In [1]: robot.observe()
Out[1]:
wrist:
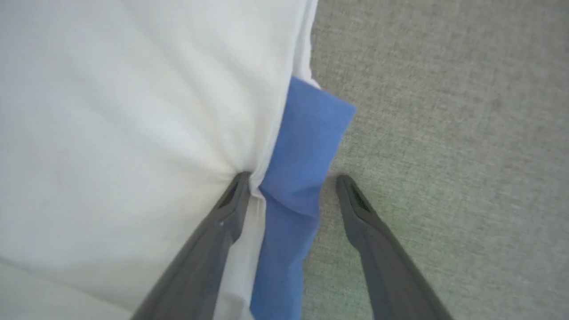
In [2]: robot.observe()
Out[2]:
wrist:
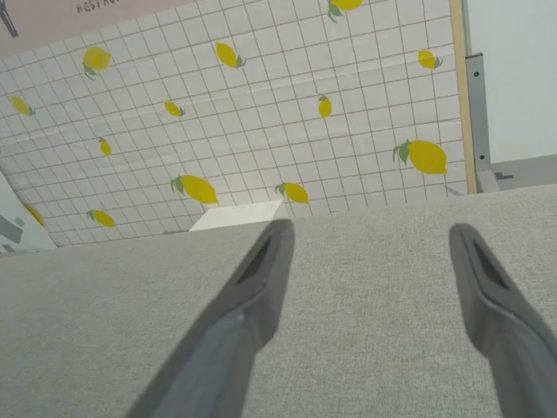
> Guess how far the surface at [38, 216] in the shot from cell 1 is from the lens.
It's about 99 mm away.
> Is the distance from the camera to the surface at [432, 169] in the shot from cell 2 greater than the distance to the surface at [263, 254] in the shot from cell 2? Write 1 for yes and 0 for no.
1
